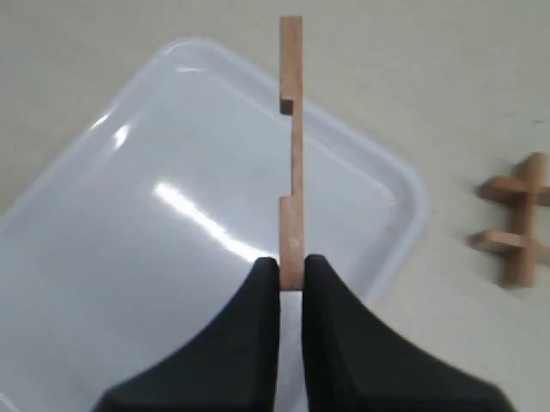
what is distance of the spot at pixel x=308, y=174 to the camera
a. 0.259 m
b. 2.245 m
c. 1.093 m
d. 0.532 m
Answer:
a
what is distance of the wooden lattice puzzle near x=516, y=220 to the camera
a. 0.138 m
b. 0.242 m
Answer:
b
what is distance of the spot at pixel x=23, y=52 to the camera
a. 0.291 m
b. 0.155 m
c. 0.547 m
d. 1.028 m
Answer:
a
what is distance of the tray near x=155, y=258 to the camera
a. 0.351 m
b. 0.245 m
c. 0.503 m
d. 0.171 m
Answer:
b
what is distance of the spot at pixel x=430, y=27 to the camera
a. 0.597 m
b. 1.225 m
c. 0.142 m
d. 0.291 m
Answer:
d
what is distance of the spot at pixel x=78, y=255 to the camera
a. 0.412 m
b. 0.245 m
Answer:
b
